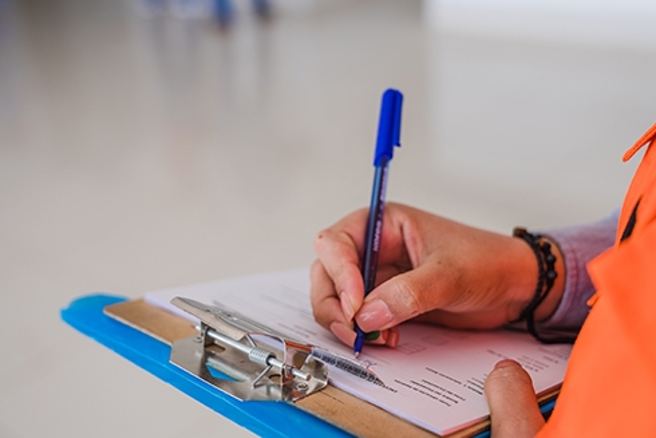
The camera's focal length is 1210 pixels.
The pen cap located at (388, 125) has a width of 1.2 cm.
In real life, the blue ballpoint pen located at (378, 193) is about 14.9 cm long.
Going straight from the beaded bracelet located at (542, 279) to the pen cap located at (388, 125) covers 12.7 cm.
The estimated depth of the pen cap located at (388, 125) from the camera is 66.6 cm.
Seen from the camera, the beaded bracelet located at (542, 279) lies at a depth of 69.2 cm.
